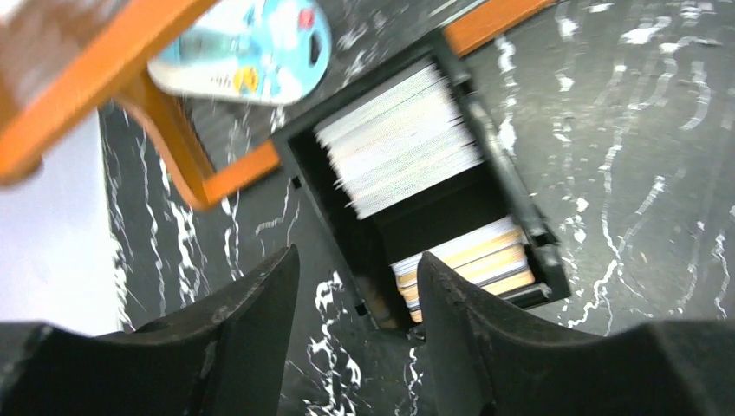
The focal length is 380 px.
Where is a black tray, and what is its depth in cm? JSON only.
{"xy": [483, 194], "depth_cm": 24.1}
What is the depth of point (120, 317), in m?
0.419
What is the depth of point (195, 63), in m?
0.292
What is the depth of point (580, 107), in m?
0.245
